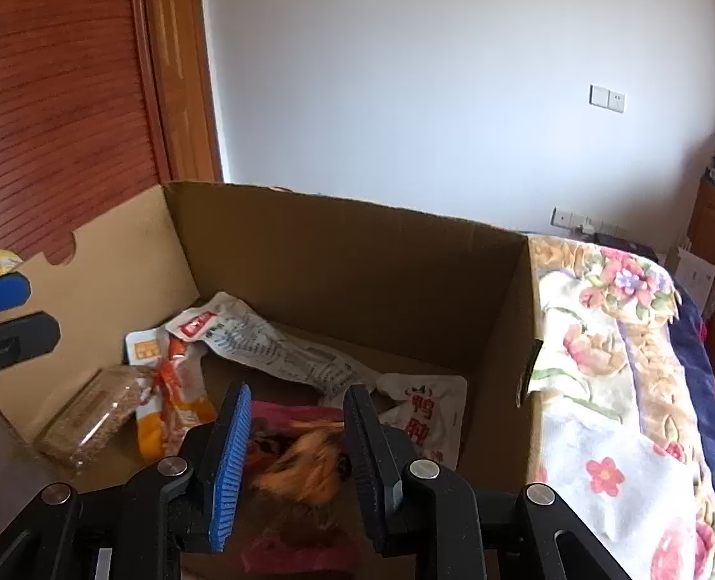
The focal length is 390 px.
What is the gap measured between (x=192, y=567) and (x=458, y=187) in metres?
1.820

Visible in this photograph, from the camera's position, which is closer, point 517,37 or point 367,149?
point 517,37

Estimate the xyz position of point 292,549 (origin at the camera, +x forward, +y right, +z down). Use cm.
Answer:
(16.3, -2.7, 13.0)

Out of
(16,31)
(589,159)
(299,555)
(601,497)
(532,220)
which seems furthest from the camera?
(532,220)

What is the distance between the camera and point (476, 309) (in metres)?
0.264

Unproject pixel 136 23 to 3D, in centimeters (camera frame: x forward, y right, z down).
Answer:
(71.8, -53.8, -70.4)

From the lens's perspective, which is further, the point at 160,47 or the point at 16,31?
the point at 160,47

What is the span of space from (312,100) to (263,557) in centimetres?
191.0

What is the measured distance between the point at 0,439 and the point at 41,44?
81.1 cm

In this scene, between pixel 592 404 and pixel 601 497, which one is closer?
pixel 601 497

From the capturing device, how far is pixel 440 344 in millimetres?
289

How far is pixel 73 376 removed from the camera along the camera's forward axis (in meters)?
0.233

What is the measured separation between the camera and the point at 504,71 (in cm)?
139.9

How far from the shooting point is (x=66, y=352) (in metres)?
0.227

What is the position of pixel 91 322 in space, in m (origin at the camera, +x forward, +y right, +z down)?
(0.249, -0.203, 0.026)

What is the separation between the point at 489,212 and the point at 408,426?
5.654 ft

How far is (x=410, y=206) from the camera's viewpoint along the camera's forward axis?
1.902 meters

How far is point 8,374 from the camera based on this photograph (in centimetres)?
17.8

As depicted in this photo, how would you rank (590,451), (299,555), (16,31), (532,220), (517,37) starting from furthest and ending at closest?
(532,220) > (517,37) > (16,31) > (590,451) > (299,555)

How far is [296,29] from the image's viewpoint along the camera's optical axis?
1540 millimetres

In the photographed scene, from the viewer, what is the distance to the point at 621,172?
1.431 m

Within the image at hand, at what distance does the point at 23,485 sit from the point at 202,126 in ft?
6.571

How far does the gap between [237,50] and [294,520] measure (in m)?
2.095
